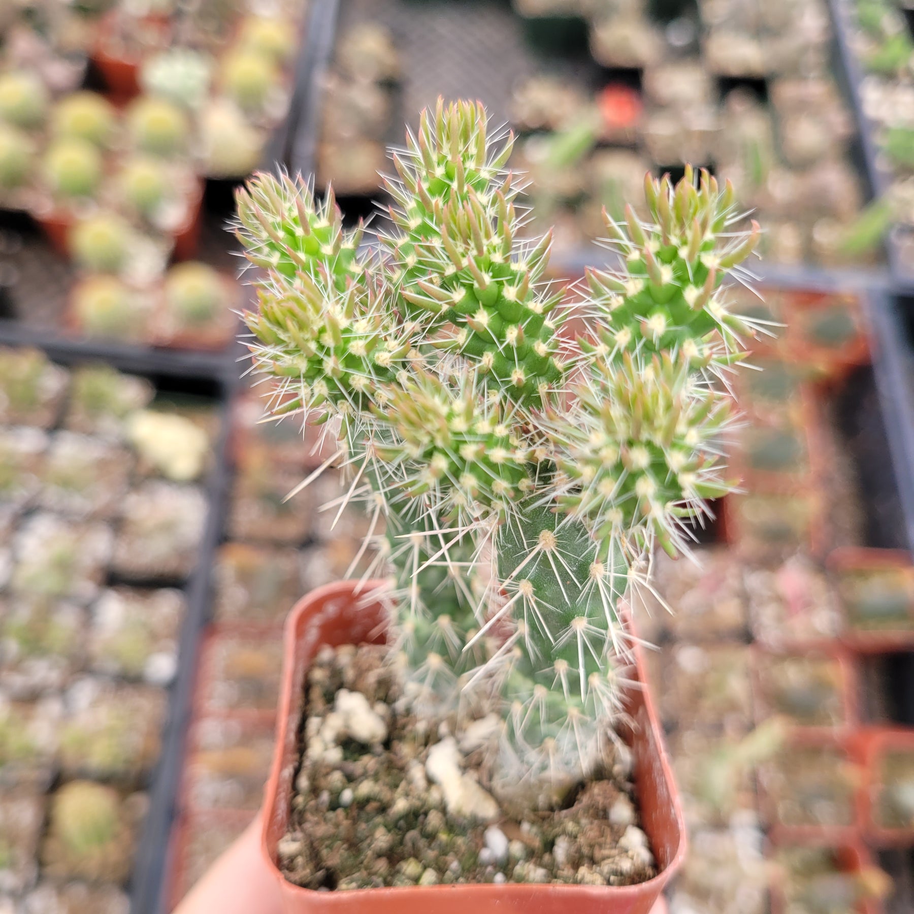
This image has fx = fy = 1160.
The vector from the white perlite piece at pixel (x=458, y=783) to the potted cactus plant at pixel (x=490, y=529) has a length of 5.5 cm.
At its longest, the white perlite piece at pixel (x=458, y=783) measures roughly 1.5 cm.
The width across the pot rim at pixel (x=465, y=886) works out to 5.8 cm.
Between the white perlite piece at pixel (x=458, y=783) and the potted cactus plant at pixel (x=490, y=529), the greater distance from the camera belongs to the white perlite piece.
